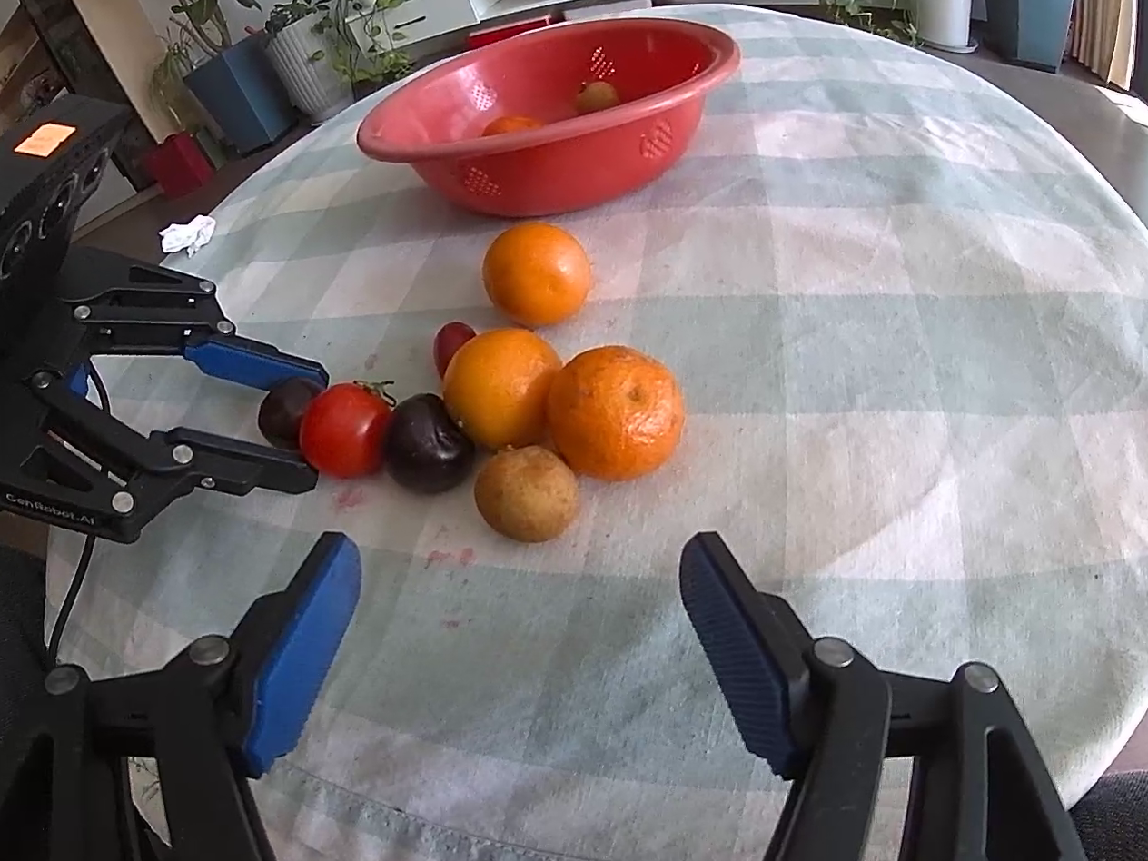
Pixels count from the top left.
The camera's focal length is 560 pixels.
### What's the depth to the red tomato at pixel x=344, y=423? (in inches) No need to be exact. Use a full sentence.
In this image, the depth of the red tomato at pixel x=344, y=423 is roughly 7 in.

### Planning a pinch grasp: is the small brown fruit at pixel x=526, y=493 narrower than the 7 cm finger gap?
Yes.

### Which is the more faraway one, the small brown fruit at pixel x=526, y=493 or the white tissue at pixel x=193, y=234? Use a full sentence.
Seen from the camera, of the small brown fruit at pixel x=526, y=493 and the white tissue at pixel x=193, y=234 the further one is the white tissue.

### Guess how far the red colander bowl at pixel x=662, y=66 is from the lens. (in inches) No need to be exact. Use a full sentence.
Relative to the camera, the red colander bowl at pixel x=662, y=66 sits at a depth of 11 in.

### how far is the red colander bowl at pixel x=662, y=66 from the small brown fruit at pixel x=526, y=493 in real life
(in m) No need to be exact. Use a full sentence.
A string stretched from the small brown fruit at pixel x=526, y=493 to the red colander bowl at pixel x=662, y=66 would measure 0.27 m.

